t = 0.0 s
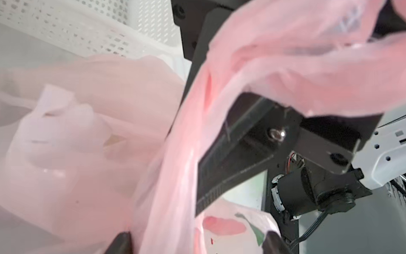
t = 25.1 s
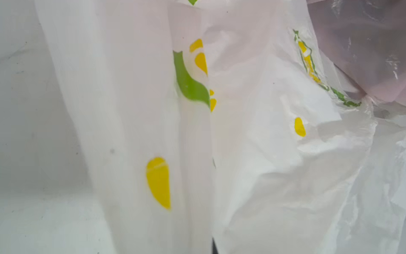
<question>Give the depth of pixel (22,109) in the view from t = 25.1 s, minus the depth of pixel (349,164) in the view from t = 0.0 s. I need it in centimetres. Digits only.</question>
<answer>2.8</answer>
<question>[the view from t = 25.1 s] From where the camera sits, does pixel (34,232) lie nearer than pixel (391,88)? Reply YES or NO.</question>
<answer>YES</answer>
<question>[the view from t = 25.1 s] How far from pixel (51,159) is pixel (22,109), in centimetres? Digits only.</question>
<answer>3.3</answer>
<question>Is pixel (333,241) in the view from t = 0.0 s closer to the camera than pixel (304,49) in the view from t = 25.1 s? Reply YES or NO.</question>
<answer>NO</answer>
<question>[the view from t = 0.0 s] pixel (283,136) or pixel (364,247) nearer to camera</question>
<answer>pixel (283,136)</answer>
